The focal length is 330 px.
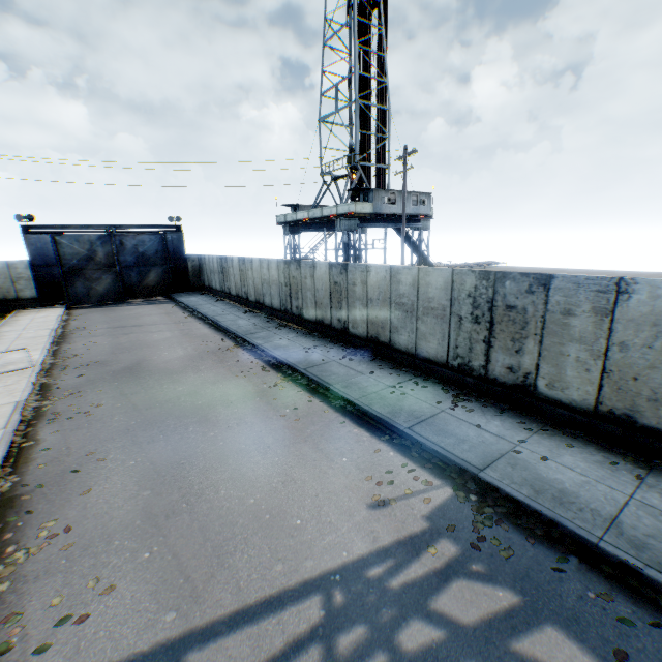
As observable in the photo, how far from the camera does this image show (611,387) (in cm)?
674

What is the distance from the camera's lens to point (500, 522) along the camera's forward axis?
5359 mm

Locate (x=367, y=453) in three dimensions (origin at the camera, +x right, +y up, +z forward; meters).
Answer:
(0.80, -2.67, 7.21)

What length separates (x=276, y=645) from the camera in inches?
150

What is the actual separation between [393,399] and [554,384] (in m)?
3.81

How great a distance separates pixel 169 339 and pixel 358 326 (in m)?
9.71

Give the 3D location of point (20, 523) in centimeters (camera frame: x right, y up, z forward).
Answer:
(-530, -329, 564)

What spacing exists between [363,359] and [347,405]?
331cm

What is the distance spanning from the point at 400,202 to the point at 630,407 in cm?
2428

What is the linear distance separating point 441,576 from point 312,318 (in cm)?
1237

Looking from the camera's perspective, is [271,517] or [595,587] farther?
[271,517]

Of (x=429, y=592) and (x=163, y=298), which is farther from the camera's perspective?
(x=163, y=298)

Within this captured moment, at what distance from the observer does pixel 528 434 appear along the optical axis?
289 inches

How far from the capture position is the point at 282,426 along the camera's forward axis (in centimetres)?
836

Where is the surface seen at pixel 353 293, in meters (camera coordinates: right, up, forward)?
(0.88, 1.49, 13.10)

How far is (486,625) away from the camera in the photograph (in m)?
3.96

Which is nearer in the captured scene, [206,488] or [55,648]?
[55,648]

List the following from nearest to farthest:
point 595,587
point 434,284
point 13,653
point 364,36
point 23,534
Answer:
point 13,653 → point 595,587 → point 23,534 → point 434,284 → point 364,36

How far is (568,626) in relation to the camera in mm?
3920

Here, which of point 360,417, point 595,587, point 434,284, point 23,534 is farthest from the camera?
point 434,284

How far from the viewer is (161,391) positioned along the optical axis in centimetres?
1061

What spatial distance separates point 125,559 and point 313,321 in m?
11.9

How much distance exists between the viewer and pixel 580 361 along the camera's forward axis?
23.3ft
